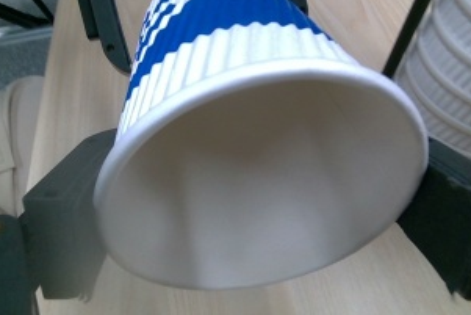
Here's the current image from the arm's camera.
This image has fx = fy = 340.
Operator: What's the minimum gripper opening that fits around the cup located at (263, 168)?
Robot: approx. 67 millimeters
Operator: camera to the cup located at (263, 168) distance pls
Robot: approx. 94 millimeters
